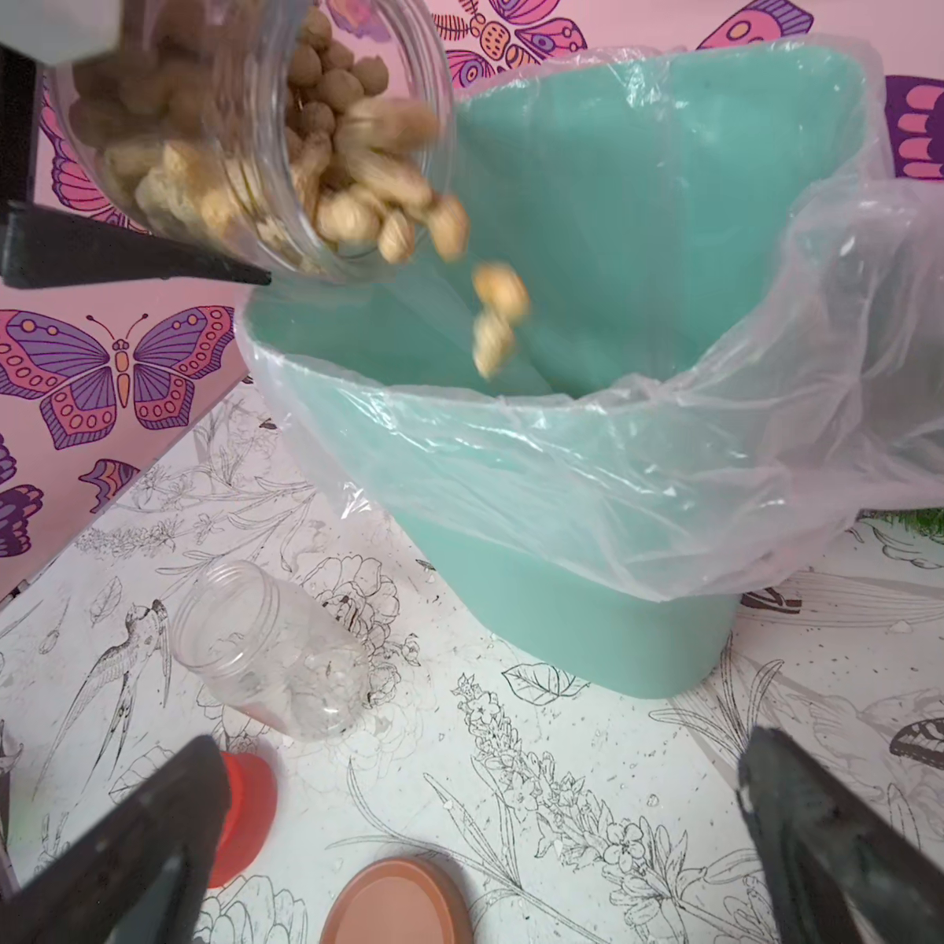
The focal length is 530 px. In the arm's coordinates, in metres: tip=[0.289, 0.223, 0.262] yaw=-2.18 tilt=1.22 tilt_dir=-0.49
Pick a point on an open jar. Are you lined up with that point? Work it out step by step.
Open jar: at (230, 139)
Going straight down, the gripper lands at: (629, 912)
Offset right in the picture: about -0.054 m
Offset up in the picture: about 0.135 m
Picture right, in the arm's axes = (cos(yaw), sin(yaw)) = (cos(-2.18), sin(-2.18)) = (-0.572, -0.820)
Picture up, in the arm's axes = (-sin(yaw), cos(yaw)) = (0.820, -0.572)
Move = offset right * picture right + offset up * picture up = -0.054 * (-0.572, -0.820) + 0.135 * (0.820, -0.572) = (0.142, -0.033) m
Target = tip + move = (0.289, 0.223) + (0.142, -0.033) = (0.431, 0.190) m
Length of the move = sqrt(0.142^2 + (-0.033)^2) = 0.146 m
Lined up (within 0.02 m)? 0.146 >= 0.02, so no
